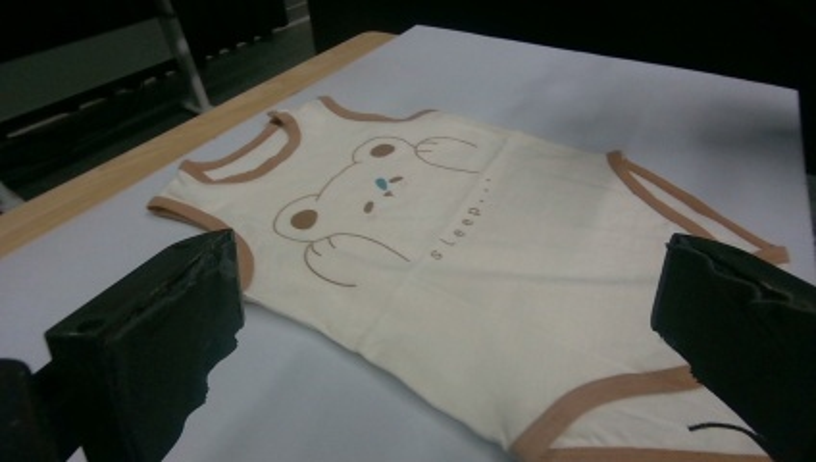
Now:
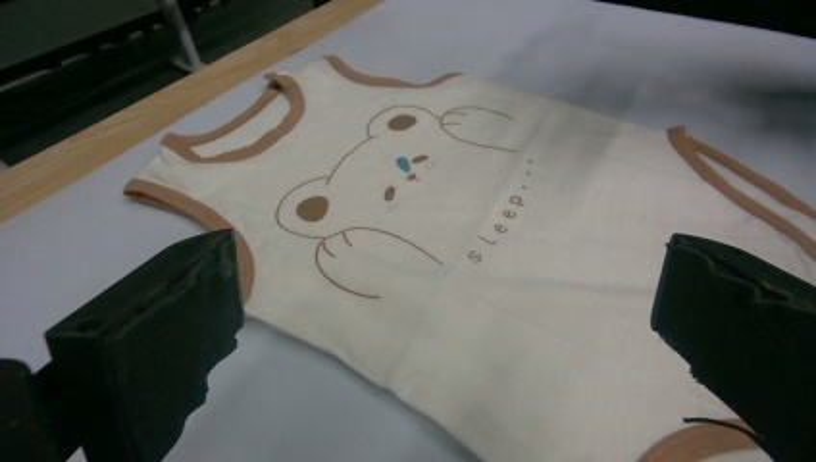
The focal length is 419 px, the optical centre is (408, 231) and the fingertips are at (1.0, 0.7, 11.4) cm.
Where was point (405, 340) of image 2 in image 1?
[374, 317]
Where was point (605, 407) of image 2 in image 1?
[533, 365]
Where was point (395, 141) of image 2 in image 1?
[376, 165]
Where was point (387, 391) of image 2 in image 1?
[357, 354]
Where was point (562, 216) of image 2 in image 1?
[512, 223]
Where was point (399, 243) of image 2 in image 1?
[374, 245]
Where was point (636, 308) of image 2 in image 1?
[567, 293]
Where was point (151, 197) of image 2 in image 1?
[170, 211]
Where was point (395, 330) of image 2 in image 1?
[367, 310]
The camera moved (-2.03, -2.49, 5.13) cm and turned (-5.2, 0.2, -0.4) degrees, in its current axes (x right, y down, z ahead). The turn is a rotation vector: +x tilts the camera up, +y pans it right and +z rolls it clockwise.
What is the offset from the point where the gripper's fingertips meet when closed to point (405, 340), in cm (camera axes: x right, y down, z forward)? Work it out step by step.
Same point in image 1: (374, 317)
Lens distortion: small
Corrected for the turn = (374, 317) rotated by (5.2, -0.2, 0.4) degrees = (373, 278)
Disparity in y = 278 − 340 = -62 px
Pixels from centre = 278 − 231 = 47 px
Depth = (focal length × move down − pixels from centre × move ahead) / disparity = (419 × (-2.49) − 47 × 5.13) / (-62) = (-1043.31 − 241.11) / (-62) = -1284.42 / (-62) = 20.7 cm
Right of the camera = (x − centre x) × depth / focal length = (405 − 408) × 20.7 / 419 = -0.1 cm
Down from the camera = (y − centre y) × depth / focal length = (340 − 231) × 20.7 / 419 = 5.4 cm
From the fingertips = (right, down, depth) − fingertips = (-0.1, 5.4, 20.7) − (1.0, 0.7, 11.4) = (-1.1, 4.7, 9.3) cm
Is that point where the fingertips would close? no
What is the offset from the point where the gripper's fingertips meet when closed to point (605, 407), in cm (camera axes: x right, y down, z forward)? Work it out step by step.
Same point in image 1: (533, 365)
Lens distortion: small
Corrected for the turn = (533, 365) rotated by (5.2, -0.2, 0.4) degrees = (528, 325)
Disparity in y = 325 − 407 = -82 px
Pixels from centre = 325 − 231 = 94 px
Depth = (focal length × move down − pixels from centre × move ahead) / disparity = (419 × (-2.49) − 94 × 5.13) / (-82) = (-1043.31 − 482.22) / (-82) = -1525.53 / (-82) = 18.6 cm
Right of the camera = (x − centre x) × depth / focal length = (605 − 408) × 18.6 / 419 = 8.7 cm
Down from the camera = (y − centre y) × depth / focal length = (407 − 231) × 18.6 / 419 = 7.8 cm
From the fingertips = (right, down, depth) − fingertips = (8.7, 7.8, 18.6) − (1.0, 0.7, 11.4) = (7.7, 7.1, 7.2) cm
Is that point where the fingertips would close? no
